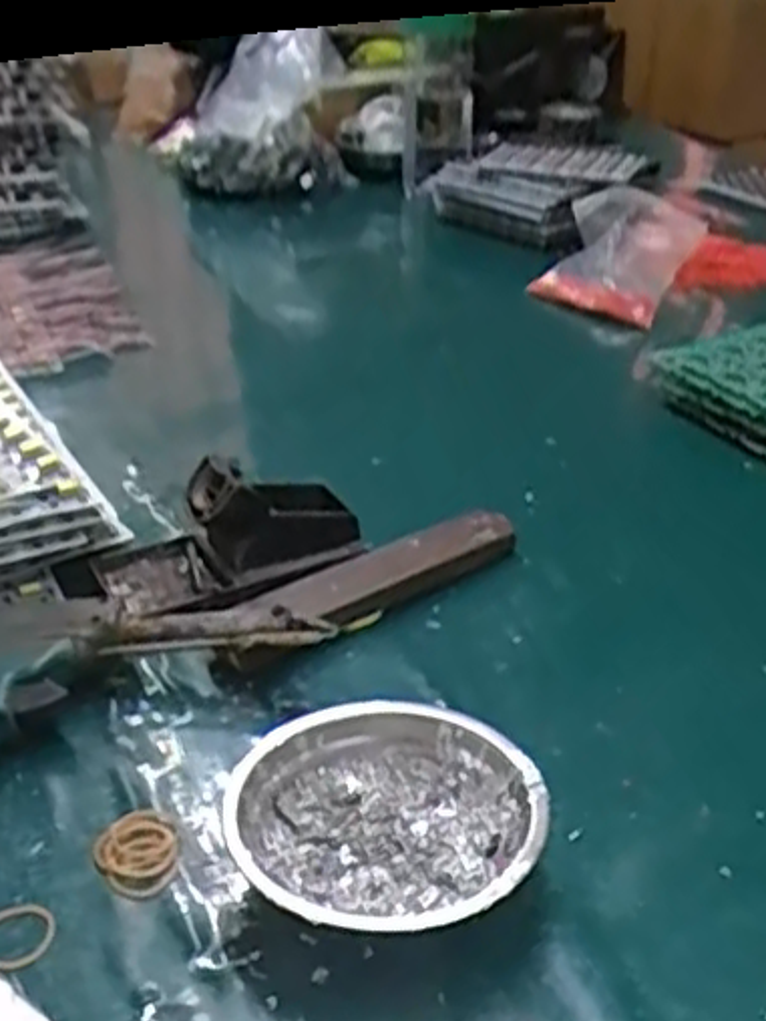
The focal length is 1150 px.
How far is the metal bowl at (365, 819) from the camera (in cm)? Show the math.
Endpoints: (220, 817), (550, 817)
Real size ~ 13.6 cm
Size in the image = 550 - 220 = 330 px
Distance = focal length * real size / size in the image = 1150 * 13.6 / 330 = 47.4 cm
